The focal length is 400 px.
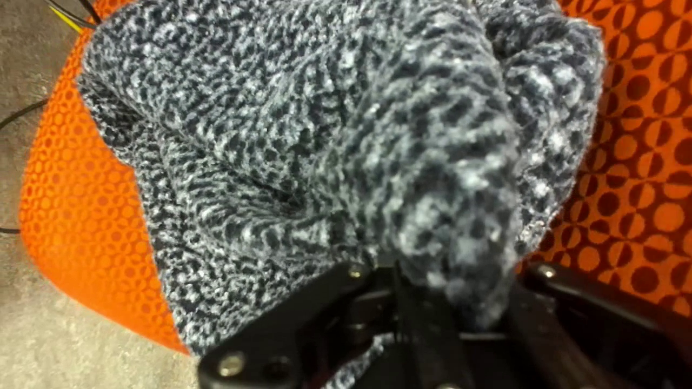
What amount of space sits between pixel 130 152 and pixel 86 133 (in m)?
0.078

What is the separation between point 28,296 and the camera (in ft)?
3.260

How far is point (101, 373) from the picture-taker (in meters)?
1.005

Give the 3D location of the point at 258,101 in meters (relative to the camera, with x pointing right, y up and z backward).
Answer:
(-0.055, 0.058, -0.247)

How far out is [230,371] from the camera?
8.3 cm

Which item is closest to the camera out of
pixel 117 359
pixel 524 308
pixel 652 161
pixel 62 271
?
pixel 524 308

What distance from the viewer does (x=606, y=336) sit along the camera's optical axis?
0.104 meters

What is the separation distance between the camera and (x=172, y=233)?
1.033ft

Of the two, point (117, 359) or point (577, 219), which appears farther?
point (117, 359)

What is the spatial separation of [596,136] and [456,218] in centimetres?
16.3

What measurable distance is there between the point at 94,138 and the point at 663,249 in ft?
1.721

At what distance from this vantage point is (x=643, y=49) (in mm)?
196

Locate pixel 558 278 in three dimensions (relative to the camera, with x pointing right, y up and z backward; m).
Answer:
(0.061, -0.024, -0.115)

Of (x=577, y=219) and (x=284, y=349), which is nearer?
(x=284, y=349)

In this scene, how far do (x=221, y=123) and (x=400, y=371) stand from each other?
0.651ft

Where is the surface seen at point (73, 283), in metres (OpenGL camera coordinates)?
(-0.321, -0.104, -0.467)

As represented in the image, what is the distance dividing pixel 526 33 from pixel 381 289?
151mm

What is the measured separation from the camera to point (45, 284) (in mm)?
992

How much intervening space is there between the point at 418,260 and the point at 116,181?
448 millimetres

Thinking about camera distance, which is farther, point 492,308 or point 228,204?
point 228,204

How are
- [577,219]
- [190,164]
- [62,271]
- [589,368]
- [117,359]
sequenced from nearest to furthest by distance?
[589,368]
[577,219]
[190,164]
[62,271]
[117,359]

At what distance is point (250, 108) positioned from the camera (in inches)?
9.49

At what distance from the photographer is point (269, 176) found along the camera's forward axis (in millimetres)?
228
